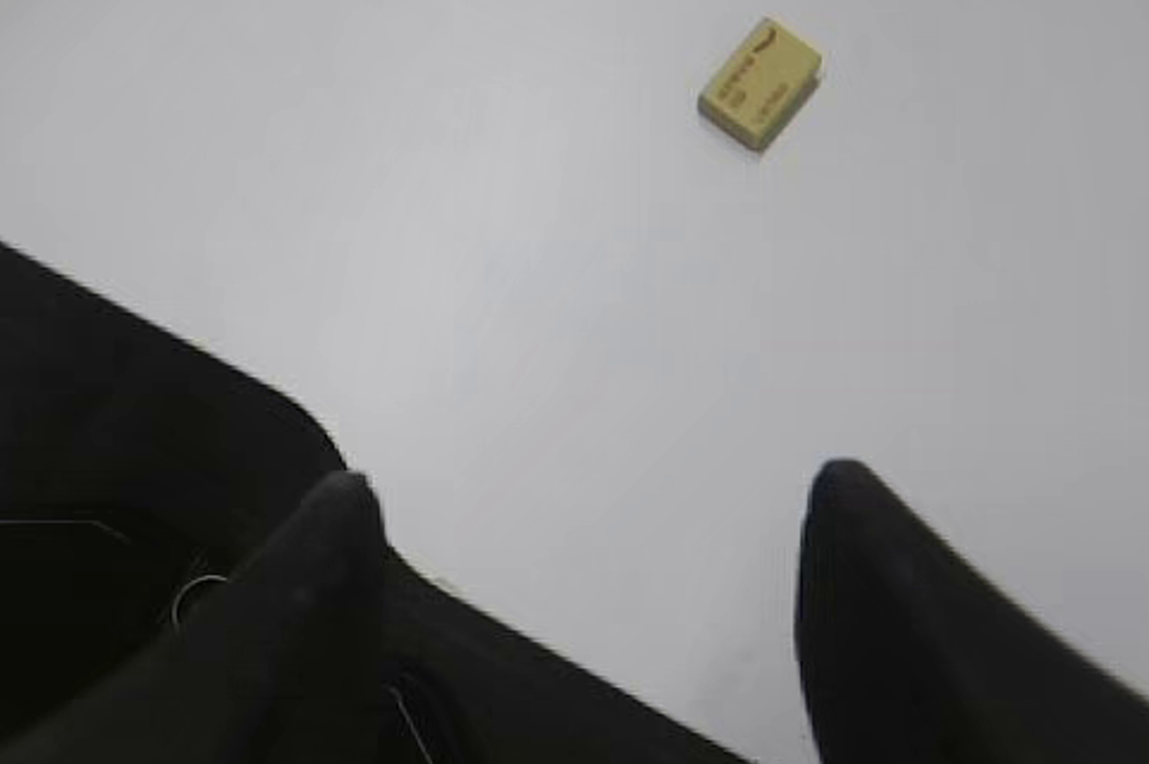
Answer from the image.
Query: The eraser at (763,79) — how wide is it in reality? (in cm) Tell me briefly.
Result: A gripper closing on the eraser at (763,79) needs an opening of about 3.4 cm.
